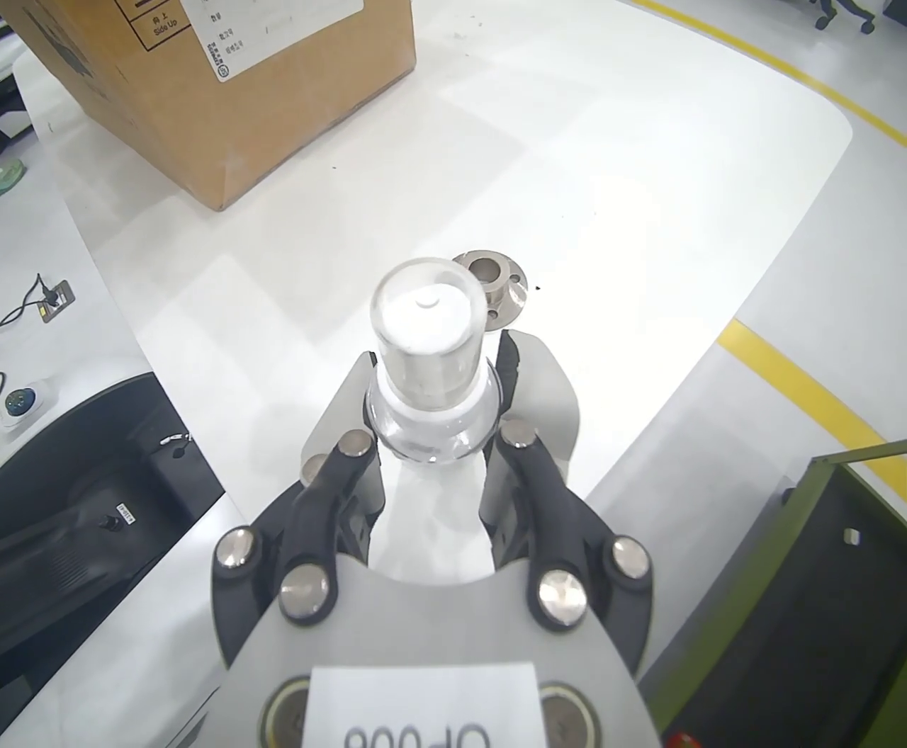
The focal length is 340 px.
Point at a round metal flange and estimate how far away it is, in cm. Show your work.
Location: (502, 279)
Opposite edges: (481, 250), (513, 320)
Size in pixels = sqrt((513 - 481)^2 + (320 - 250)^2) = 77 px
True size: about 4.5 cm
Depth = focal length * true size / size in pixels = 340 * 4.5 / 77 = 19.9 cm
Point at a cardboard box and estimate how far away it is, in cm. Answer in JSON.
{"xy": [215, 89], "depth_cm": 20.5}
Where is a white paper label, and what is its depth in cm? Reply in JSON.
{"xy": [477, 705], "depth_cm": 4.5}
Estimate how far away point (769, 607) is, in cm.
53.5
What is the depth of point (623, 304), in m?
0.207
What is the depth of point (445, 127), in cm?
27.7
